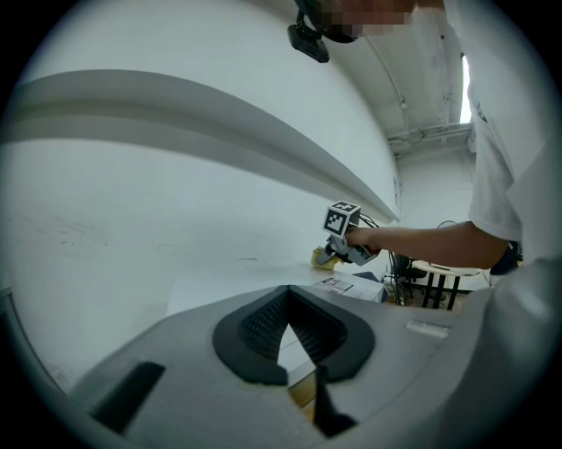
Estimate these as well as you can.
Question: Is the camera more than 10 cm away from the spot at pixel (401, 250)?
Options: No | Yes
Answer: Yes

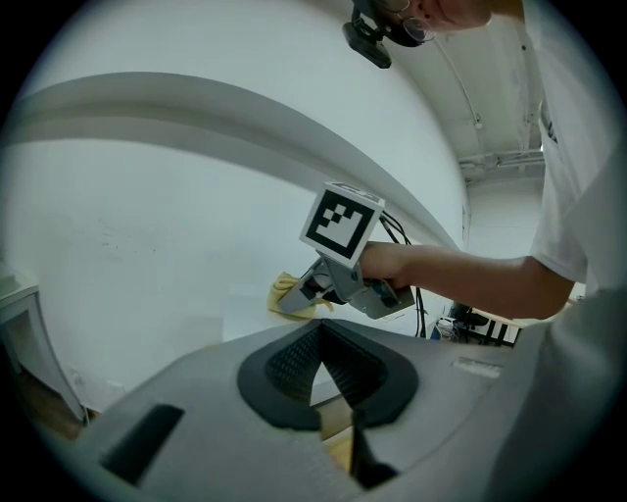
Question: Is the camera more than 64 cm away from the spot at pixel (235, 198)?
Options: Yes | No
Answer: No

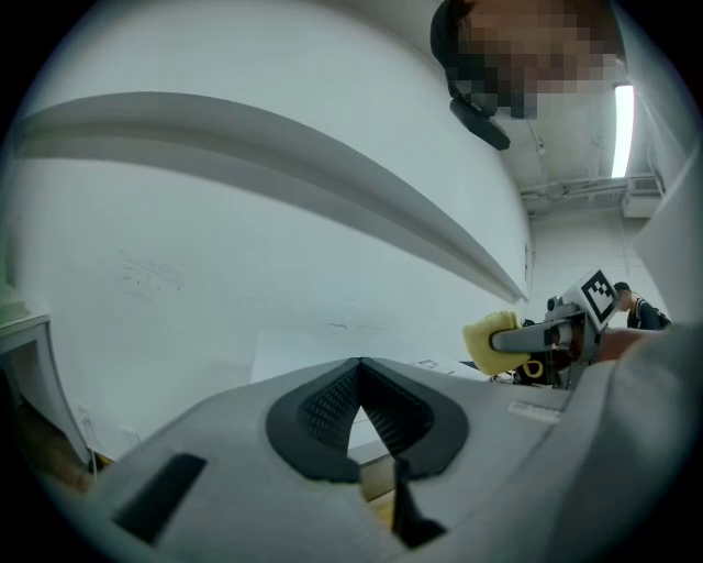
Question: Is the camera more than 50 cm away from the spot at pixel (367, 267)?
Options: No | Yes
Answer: Yes

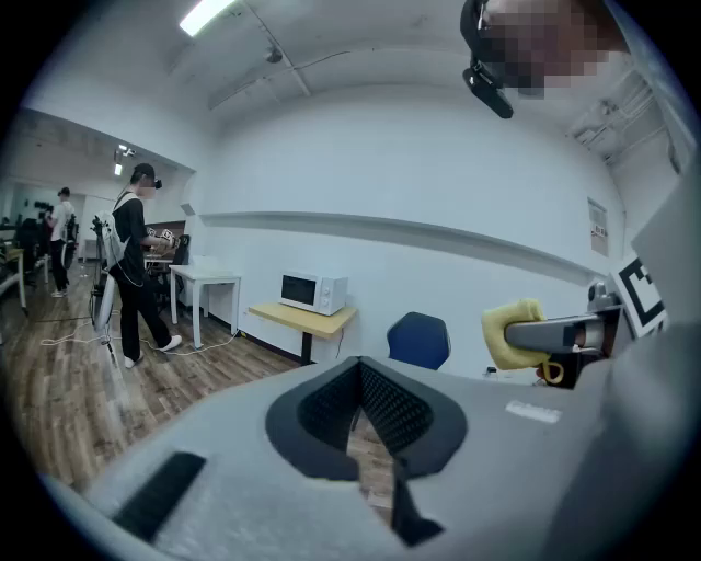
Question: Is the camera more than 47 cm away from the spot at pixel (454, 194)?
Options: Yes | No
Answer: Yes

